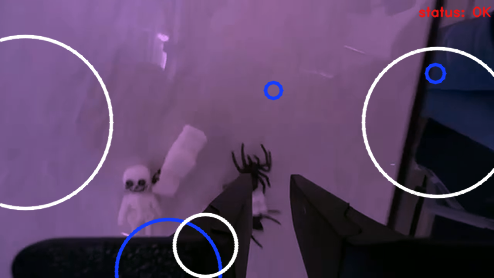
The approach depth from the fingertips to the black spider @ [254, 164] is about 3.2 cm.
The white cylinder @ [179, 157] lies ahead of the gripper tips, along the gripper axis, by 0.9 cm.
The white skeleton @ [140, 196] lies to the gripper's left.
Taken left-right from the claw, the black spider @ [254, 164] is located 0.7 cm left.
